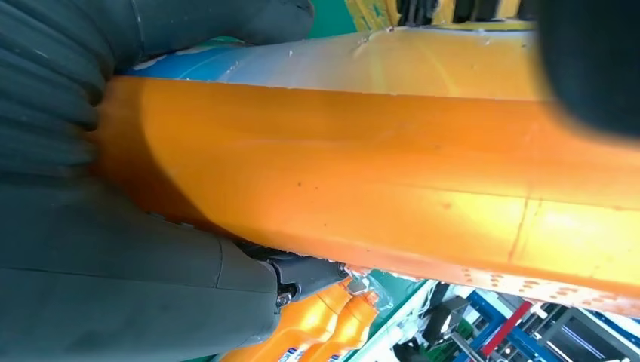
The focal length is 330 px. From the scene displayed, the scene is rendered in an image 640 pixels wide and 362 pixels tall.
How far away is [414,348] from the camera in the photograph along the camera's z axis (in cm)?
101.6

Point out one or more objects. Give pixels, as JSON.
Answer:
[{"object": "bottle", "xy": [378, 173]}]

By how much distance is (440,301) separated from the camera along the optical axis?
1009 mm
